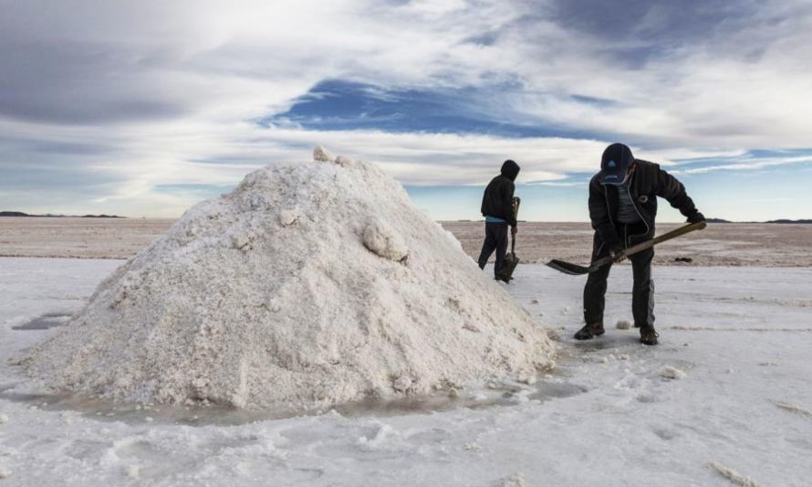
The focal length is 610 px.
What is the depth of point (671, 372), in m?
4.004
